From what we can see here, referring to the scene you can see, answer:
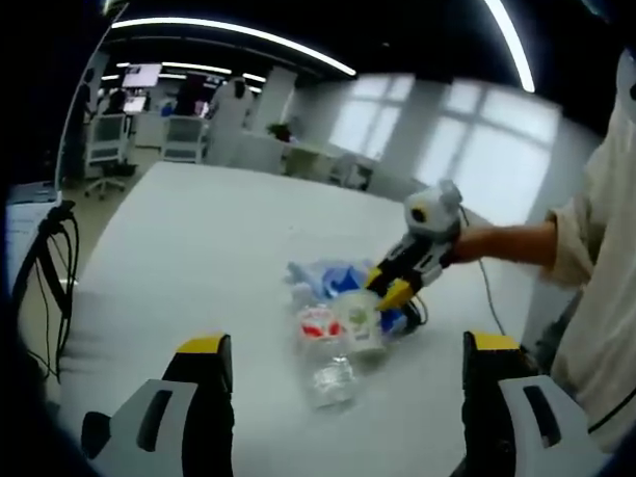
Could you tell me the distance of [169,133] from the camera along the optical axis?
70.47 inches

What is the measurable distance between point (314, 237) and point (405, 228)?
588 millimetres

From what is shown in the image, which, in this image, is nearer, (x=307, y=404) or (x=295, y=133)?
(x=307, y=404)

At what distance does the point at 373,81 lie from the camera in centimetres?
338.6

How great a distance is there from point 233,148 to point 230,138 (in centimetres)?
6.3

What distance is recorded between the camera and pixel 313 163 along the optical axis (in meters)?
3.318

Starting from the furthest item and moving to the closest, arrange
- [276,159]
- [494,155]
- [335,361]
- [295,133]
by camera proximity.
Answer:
[295,133] → [494,155] → [276,159] → [335,361]

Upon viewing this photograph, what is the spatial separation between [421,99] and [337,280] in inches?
136.54

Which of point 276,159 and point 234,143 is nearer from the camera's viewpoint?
point 234,143

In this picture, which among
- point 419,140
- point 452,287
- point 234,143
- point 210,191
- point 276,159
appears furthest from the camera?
point 419,140

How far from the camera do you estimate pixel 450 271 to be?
27.01 inches

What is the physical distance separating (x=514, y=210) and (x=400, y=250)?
2.419 meters

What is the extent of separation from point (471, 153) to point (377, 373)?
2.822 meters

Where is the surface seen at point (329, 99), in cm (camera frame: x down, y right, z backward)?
(-326.9, 19.6, -445.5)

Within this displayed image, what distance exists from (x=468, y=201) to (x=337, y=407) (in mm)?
2693

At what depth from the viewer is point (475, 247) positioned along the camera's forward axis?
27.4 cm

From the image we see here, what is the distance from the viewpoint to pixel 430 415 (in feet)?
0.651

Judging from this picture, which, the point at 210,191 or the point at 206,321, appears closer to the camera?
the point at 206,321

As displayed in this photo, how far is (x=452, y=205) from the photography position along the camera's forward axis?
0.847ft

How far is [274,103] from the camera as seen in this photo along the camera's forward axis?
4.902 meters

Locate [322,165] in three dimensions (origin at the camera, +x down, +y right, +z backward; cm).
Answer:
(-110.4, 5.7, -324.1)

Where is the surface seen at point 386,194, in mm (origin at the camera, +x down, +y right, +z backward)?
(-415, 635, -1987)

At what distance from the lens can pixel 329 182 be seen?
3241 millimetres
